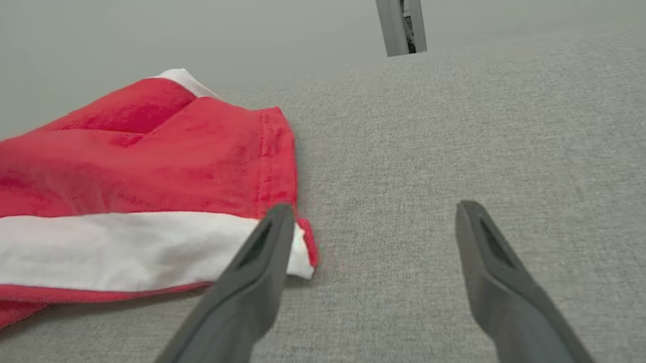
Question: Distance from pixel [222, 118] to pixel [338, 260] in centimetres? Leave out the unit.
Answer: 11.0

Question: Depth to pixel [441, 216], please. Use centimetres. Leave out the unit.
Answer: 17.3

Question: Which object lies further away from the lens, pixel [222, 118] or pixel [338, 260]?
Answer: pixel [222, 118]

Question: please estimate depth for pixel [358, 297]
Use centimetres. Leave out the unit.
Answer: 15.7

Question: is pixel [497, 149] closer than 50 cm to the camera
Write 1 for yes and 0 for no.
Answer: 1

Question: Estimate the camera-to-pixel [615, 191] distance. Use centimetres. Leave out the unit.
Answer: 15.5

